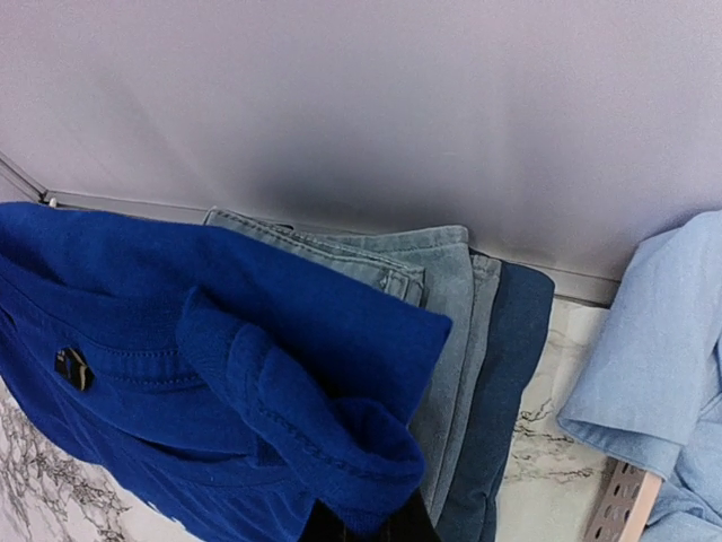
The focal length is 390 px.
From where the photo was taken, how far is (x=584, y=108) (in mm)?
148

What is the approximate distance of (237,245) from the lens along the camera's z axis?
0.432 feet

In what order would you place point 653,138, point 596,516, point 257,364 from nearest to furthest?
point 257,364
point 653,138
point 596,516

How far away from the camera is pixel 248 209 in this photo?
1.179 feet

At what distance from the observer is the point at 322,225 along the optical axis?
34.0cm

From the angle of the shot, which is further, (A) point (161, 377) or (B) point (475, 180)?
(B) point (475, 180)

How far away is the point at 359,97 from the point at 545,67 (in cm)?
9.8

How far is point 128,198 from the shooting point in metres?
0.444

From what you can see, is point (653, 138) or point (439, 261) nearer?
point (653, 138)

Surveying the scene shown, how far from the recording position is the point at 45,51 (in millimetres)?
217

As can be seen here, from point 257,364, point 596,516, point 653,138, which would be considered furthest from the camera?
point 596,516

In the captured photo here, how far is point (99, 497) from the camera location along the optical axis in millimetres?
274

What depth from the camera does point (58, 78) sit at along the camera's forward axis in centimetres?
24.8

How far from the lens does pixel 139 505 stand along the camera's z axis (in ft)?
0.867

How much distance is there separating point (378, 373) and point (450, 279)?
12.7 cm

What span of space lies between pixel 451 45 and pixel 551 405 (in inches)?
8.98

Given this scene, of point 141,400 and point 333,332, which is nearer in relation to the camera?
point 333,332

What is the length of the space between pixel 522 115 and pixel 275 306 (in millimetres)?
145

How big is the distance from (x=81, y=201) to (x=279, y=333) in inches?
21.68

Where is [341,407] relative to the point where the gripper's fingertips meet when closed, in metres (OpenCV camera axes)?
(-0.004, -0.014, 0.007)

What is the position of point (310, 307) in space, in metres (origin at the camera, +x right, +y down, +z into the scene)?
(-0.013, 0.013, 0.123)

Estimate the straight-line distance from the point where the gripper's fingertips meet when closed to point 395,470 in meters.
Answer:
0.020

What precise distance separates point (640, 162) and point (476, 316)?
5.26 inches

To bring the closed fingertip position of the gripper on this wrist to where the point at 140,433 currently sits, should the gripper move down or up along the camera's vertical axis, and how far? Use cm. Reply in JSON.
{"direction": "down", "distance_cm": 2.2}

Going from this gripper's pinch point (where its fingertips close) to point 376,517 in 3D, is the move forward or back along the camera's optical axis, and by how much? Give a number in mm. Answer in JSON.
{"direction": "back", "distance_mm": 31}

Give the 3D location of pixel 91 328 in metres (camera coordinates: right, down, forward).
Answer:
(-0.125, 0.029, 0.156)

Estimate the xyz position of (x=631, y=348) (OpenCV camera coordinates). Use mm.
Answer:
(138, 39, 155)
